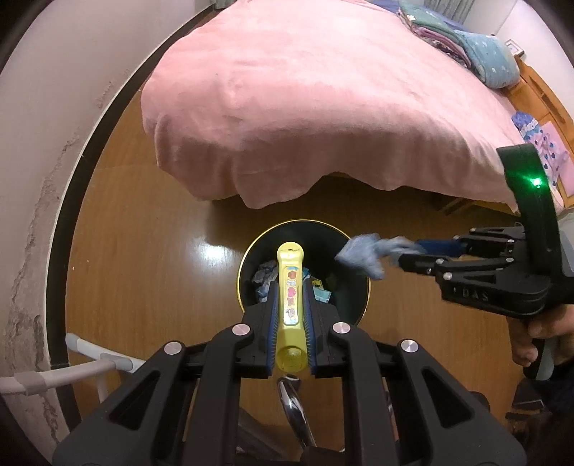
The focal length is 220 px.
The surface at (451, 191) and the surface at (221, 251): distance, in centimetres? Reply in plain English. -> The 3D distance between the surface at (451, 191) and the surface at (221, 251) comes to 65.2 centimeters.
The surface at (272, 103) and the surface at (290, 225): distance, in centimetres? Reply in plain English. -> The 3D distance between the surface at (272, 103) and the surface at (290, 225) comes to 22.3 centimeters.
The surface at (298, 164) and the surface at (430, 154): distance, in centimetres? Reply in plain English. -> The 3D distance between the surface at (298, 164) and the surface at (430, 154) comes to 27.2 centimeters.
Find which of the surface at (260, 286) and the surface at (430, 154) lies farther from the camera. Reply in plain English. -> Between the surface at (260, 286) and the surface at (430, 154), the object deeper in the scene is the surface at (260, 286).
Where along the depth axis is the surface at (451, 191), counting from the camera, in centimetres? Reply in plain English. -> The range from the camera to the surface at (451, 191) is 46.2 centimeters.
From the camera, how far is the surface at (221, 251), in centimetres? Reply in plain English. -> The distance between the lens and the surface at (221, 251) is 59.6 centimeters.
